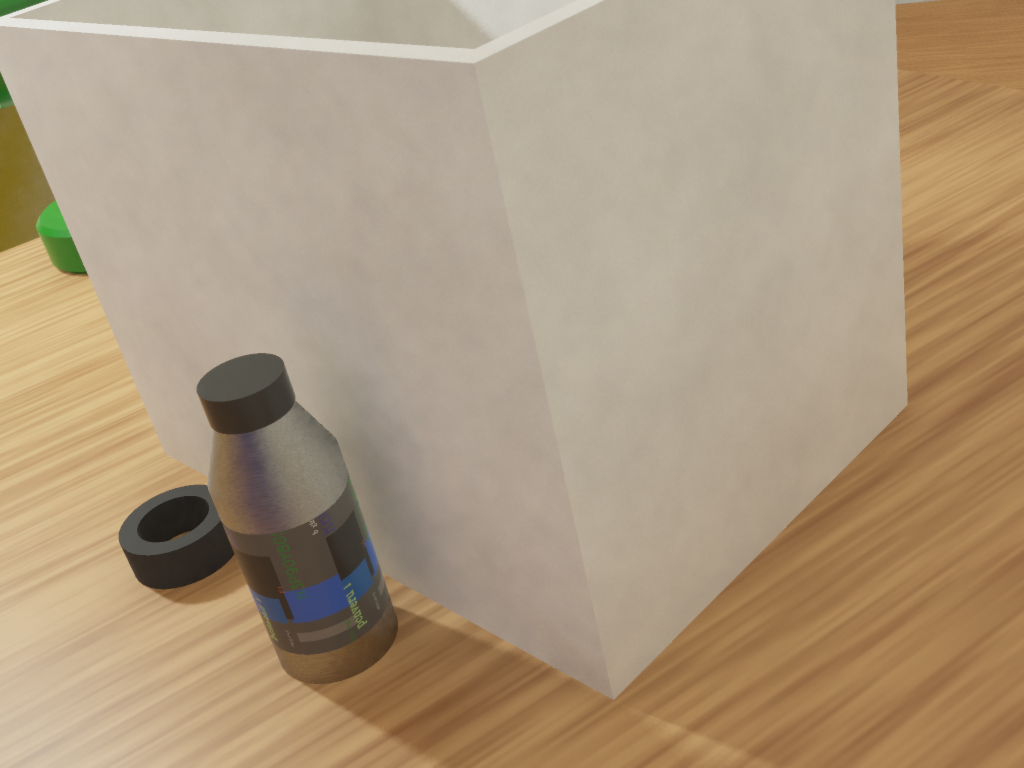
Range to point [908, 152]?
Answer:
726 millimetres
Not the pixel distance, the real one: how far is the bottle at [294, 523] from point [777, 501]?
Answer:
181 millimetres
Which is farther out, point [690, 176] or point [222, 576]?
Answer:
point [222, 576]
the camera and point [819, 646] less than 200 millimetres apart? (Y/N)
Answer:
N
